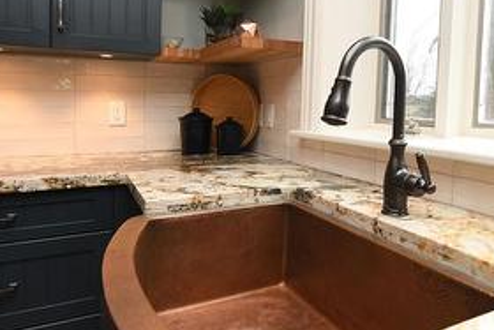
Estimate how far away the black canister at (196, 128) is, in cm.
226.8
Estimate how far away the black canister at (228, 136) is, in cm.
226.6
